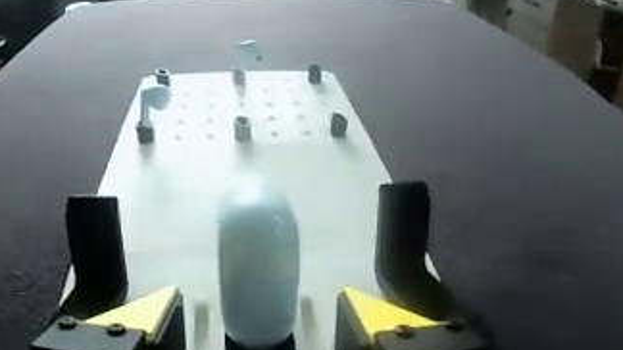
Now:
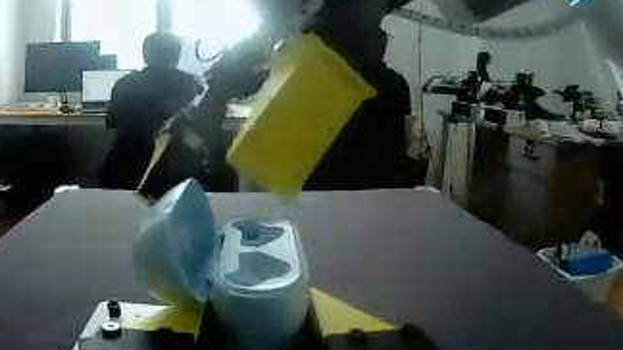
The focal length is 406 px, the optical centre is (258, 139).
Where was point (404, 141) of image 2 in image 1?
out of view
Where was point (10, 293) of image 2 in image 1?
[39, 95]
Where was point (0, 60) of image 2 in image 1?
out of view
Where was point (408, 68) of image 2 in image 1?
out of view
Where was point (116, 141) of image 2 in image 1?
out of view
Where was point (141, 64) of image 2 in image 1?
out of view
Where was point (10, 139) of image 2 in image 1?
out of view
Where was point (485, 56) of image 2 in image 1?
out of view
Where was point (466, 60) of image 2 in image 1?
out of view
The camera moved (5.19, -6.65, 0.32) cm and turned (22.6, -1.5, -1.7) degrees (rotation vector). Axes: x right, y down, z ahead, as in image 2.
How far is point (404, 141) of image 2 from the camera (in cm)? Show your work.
In image 1: out of view, so can't triangulate
Depth by eye ≈ 170.5 cm
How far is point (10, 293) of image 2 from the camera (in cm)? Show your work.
In image 1: (39, 95)
Lens distortion: too large to triangulate
Depth by eye ≈ 32.5 cm
